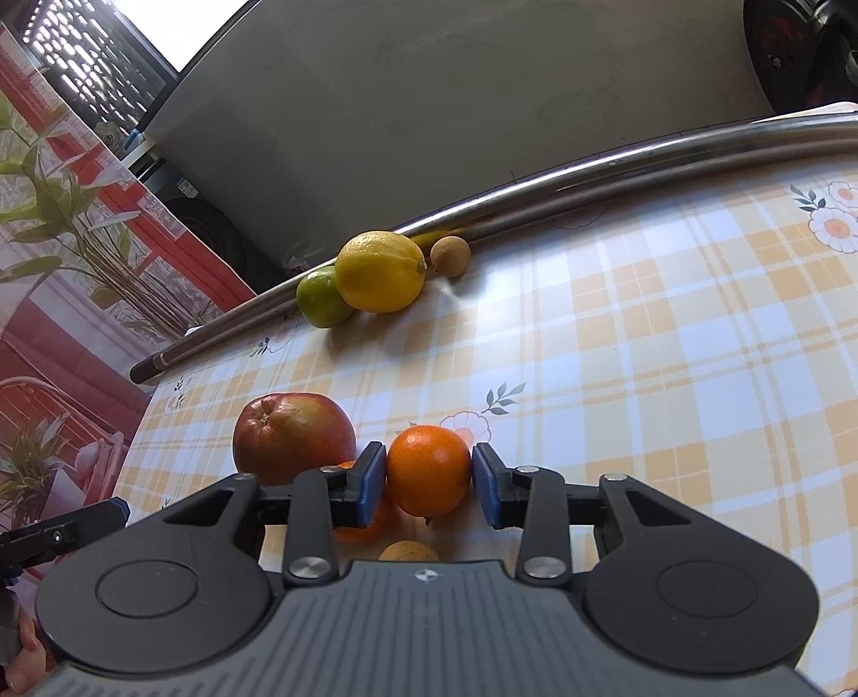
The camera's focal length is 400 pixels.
If someone who confuses left with right were asked to point at the object on the right here, which would they point at, the red apple or the small brown fruit at (451, 256)?
Options: the red apple | the small brown fruit
Answer: the red apple
If objects in the photo were listed from top to bottom, which of the red apple or the small brown fruit at (451, 256) would come earlier?
Options: the red apple | the small brown fruit
Answer: the small brown fruit
If a second camera were placed far out along the first camera's view direction, facing back at it, which object would it see as closer, the lemon or the yellowish fruit at (408, 551)?
Options: the yellowish fruit | the lemon
Answer: the lemon
If you scatter-plot the objects' pixel coordinates on matplotlib's default y-up axes without inverting them, which of the red apple or the small brown fruit at (451, 256) is plotted higher?
Options: the small brown fruit | the red apple
Answer: the red apple
Trimming the picture from its left side, which would disappear sooner: the small brown fruit at (451, 256) or the red apple?
Options: the red apple | the small brown fruit
Answer: the red apple
Moving the yellowish fruit at (408, 551) and the small brown fruit at (451, 256) only sideways so that one eclipses the other as seen from the camera, which gets eclipsed, the yellowish fruit at (408, 551) or the small brown fruit at (451, 256)?
Options: the small brown fruit | the yellowish fruit
Answer: the small brown fruit
